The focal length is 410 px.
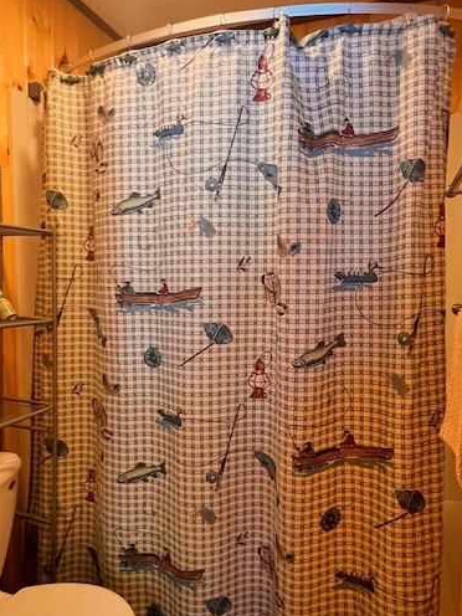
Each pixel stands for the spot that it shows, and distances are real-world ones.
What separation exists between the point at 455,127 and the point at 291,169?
0.58 metres

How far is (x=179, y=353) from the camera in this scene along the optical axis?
126cm

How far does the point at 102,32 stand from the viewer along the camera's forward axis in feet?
6.07

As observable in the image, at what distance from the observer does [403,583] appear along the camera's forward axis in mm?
1025

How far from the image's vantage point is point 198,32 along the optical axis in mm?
1257

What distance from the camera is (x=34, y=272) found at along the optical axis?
1.59 meters

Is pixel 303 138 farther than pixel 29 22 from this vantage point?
No

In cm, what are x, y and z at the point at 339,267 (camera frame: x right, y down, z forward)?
(30, -11, 109)

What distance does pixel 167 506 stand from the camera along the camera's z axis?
1336mm

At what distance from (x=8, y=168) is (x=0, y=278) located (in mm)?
400

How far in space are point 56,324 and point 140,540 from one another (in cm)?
78

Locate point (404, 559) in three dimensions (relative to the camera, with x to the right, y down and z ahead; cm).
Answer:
(45, 65, 103)

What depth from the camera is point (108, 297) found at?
53.6 inches

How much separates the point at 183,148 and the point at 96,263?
0.49 m

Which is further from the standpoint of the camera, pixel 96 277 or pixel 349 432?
pixel 96 277

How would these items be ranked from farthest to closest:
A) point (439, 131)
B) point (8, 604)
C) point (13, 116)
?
point (13, 116) > point (8, 604) > point (439, 131)

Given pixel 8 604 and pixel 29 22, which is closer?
pixel 8 604

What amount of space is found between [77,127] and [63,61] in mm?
434

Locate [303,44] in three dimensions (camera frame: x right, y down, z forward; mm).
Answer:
(202, -720, 1102)

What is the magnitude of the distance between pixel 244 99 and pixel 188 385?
2.79ft

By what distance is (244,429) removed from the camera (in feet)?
4.07

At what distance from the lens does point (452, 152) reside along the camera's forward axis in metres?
1.21

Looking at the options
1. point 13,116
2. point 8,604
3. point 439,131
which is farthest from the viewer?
point 13,116
